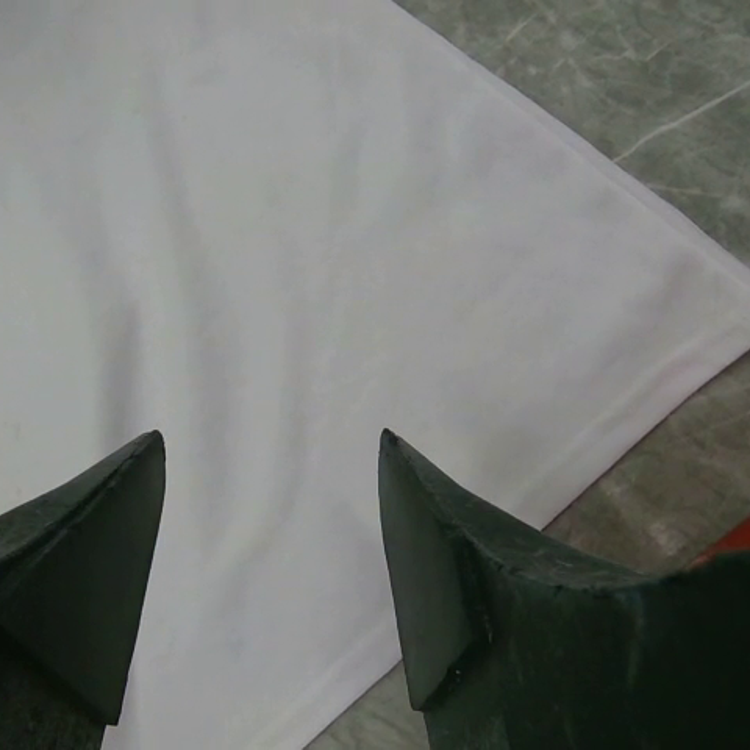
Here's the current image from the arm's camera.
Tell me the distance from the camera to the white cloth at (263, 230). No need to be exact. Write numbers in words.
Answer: Twelve inches
